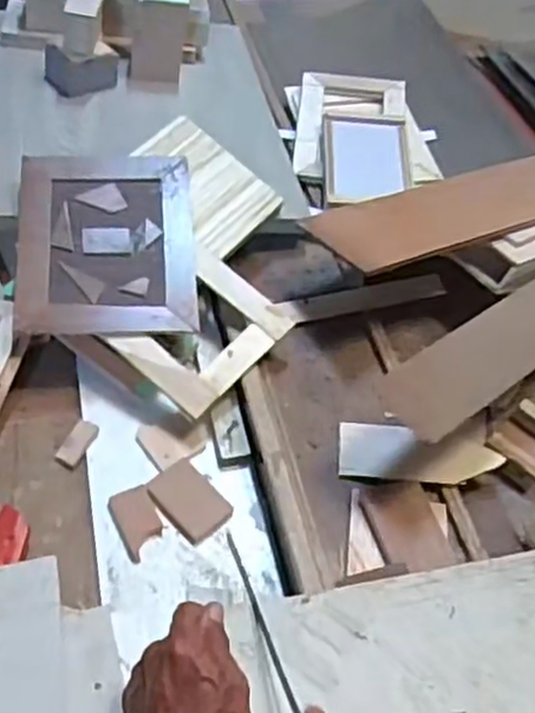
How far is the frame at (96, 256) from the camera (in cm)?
71.8
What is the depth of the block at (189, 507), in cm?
62.4
